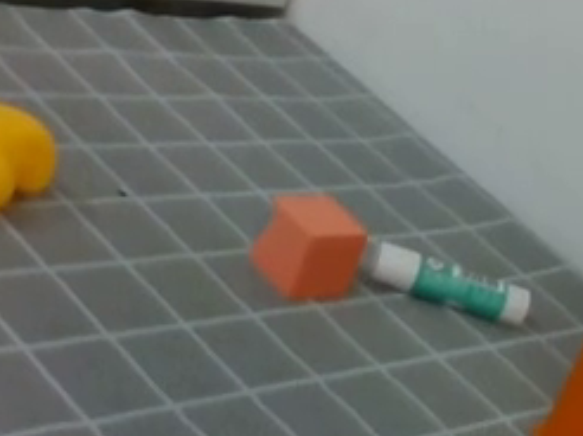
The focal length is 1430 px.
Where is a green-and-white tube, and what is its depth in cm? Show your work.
Location: (437, 280)
Edge pixels: (367, 257), (526, 312)
Apparent size = sqrt((526 - 367)^2 + (312 - 257)^2) = 168 px
True size ≈ 8.8 cm
Distance from the camera = focal length * true size / apparent size = 1430 * 8.8 / 168 = 74.9 cm
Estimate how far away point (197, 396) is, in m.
0.582
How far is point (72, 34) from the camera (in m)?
0.802
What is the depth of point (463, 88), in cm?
88.3
